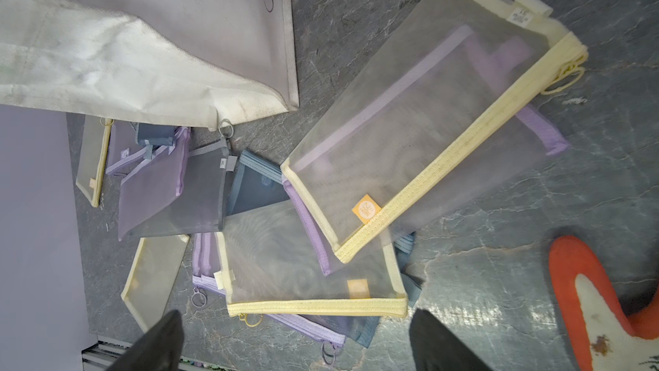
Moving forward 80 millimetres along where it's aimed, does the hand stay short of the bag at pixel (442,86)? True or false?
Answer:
true
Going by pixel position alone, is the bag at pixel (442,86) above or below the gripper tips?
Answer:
above
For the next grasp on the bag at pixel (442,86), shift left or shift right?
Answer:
right
